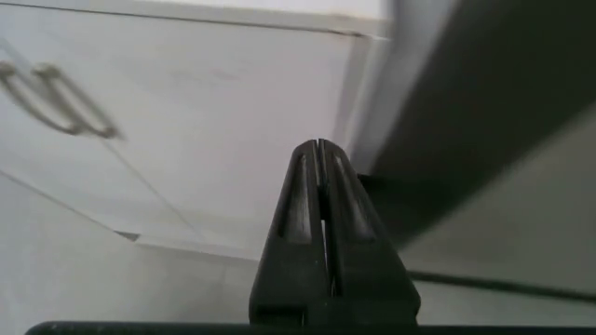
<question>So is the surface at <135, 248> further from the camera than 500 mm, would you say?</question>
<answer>yes</answer>
